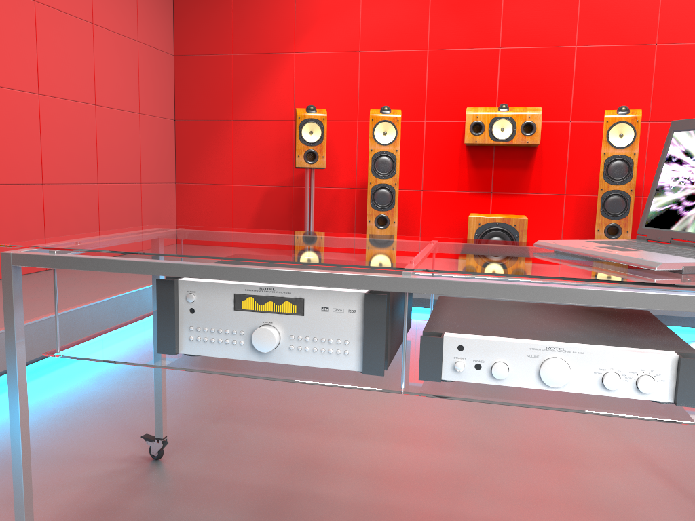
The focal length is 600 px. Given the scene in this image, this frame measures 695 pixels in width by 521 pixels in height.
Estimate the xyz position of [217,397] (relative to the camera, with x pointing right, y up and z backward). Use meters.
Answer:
(-0.49, -0.51, -2.27)

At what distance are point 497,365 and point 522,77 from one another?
3.63m

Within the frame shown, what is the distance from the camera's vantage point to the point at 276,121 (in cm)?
462

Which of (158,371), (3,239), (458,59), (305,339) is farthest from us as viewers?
(458,59)

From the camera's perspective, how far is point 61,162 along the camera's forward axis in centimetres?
358

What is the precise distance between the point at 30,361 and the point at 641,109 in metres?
3.57

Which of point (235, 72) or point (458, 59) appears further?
point (235, 72)

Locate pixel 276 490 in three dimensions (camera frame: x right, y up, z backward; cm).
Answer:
(-19, -61, -161)

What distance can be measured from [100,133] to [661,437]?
357 cm

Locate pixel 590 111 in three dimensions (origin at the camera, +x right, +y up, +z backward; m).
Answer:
(1.65, 1.02, -4.10)

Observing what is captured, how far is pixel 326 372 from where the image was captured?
43.1 inches

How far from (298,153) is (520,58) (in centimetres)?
168

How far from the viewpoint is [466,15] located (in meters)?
4.21

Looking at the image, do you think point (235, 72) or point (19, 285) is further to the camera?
point (235, 72)

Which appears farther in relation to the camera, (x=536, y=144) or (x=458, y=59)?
(x=458, y=59)

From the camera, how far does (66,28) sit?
3563 mm

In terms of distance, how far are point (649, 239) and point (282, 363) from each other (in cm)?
84

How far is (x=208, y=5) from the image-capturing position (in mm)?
4632

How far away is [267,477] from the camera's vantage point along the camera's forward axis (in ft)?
5.49

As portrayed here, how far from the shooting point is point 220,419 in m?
2.06

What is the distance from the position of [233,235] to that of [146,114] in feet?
11.2

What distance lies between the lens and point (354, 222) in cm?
458

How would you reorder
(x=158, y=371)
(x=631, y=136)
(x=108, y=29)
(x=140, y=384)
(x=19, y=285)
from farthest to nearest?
1. (x=108, y=29)
2. (x=631, y=136)
3. (x=140, y=384)
4. (x=158, y=371)
5. (x=19, y=285)
